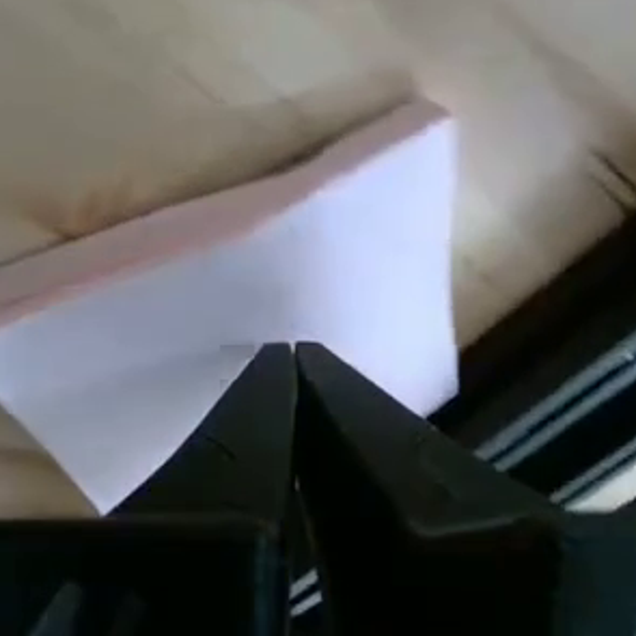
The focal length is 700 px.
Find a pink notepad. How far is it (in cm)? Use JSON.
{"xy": [113, 328], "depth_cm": 10.8}
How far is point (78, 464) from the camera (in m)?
0.126
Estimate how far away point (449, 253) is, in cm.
12.8
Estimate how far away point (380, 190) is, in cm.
11.0
